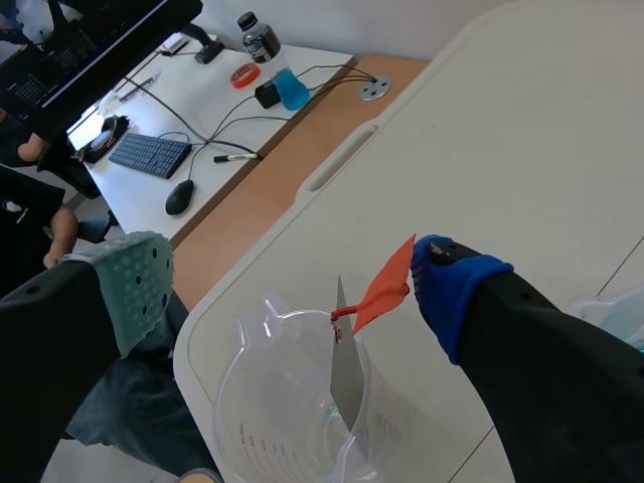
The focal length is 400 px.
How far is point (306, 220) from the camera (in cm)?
39.6
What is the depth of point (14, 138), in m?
2.045
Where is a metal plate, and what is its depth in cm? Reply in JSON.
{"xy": [376, 90], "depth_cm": 84.0}
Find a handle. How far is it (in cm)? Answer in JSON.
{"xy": [356, 140], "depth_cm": 44.7}
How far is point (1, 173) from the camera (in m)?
1.100
